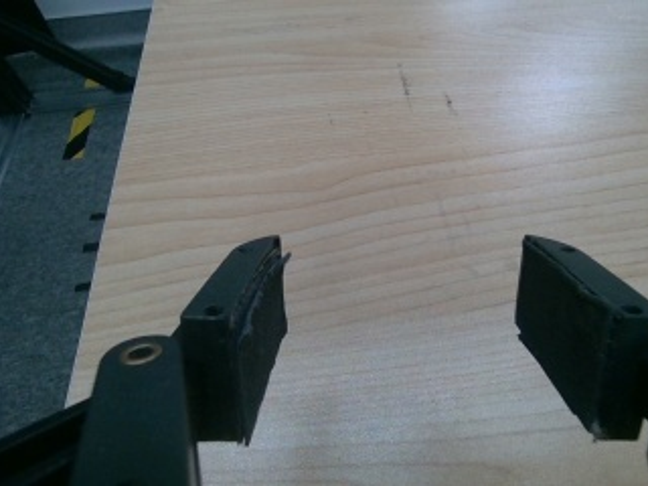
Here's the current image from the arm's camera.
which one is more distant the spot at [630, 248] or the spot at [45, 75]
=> the spot at [45, 75]
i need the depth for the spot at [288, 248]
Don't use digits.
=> one hundred eighty-four millimetres
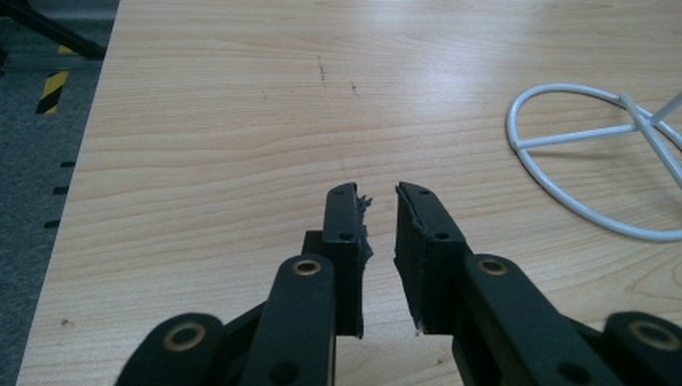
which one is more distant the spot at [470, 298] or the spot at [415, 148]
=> the spot at [415, 148]
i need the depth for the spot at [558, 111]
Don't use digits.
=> two hundred sixty-one millimetres
